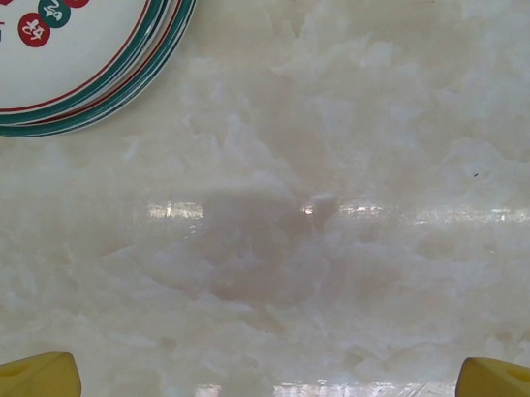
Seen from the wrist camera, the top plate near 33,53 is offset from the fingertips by 122 mm to the left.
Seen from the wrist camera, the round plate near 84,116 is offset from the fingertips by 95 mm to the left.
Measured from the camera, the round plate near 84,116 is 196 mm away.
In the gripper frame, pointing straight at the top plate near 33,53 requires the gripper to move up.
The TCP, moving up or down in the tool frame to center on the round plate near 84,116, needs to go 41 mm up.
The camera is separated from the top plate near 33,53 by 195 mm.
